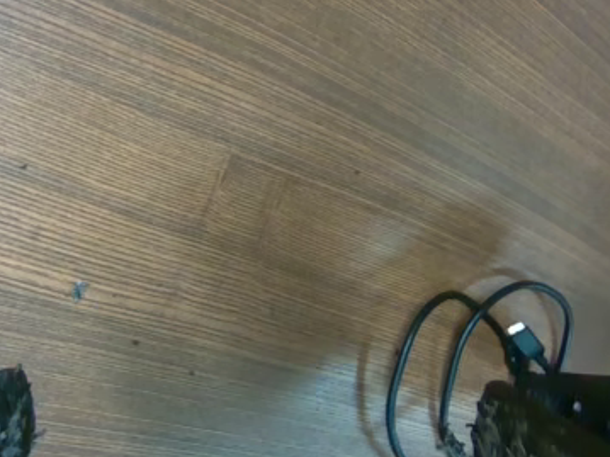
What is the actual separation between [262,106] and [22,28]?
12.4 centimetres

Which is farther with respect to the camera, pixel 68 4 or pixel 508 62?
pixel 508 62

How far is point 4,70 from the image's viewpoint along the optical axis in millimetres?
235

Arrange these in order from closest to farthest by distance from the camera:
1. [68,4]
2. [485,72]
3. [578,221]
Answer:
[68,4]
[485,72]
[578,221]

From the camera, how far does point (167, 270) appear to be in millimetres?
284

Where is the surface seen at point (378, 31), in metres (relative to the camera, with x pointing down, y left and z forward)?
(-0.118, -0.043, 0.330)

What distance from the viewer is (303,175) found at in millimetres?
317

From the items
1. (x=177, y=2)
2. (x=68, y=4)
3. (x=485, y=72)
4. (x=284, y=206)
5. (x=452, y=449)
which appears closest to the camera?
(x=68, y=4)

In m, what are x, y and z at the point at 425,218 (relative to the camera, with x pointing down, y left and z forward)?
(-0.007, -0.078, 0.365)

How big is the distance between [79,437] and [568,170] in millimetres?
379

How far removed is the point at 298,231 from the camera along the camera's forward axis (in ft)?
1.05

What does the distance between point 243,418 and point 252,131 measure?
0.16 m

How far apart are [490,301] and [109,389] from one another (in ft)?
0.87

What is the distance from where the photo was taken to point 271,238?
312 millimetres

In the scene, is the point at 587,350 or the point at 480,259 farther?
the point at 587,350

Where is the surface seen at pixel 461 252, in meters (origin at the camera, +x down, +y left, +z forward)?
(0.016, -0.106, 0.385)

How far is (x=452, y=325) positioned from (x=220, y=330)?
171 mm

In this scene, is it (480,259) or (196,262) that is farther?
(480,259)

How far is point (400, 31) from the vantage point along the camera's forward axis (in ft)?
1.11

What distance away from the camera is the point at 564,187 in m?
0.43

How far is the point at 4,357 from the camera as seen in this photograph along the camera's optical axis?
0.821ft

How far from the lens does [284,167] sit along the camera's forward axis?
0.31 metres

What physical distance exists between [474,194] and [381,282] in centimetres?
9.4
